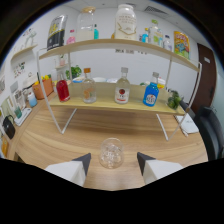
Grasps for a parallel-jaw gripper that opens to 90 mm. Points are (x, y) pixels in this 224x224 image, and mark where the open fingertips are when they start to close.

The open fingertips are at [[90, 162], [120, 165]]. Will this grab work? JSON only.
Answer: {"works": false, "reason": "slips"}

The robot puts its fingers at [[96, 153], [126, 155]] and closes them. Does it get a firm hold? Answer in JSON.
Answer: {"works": true}

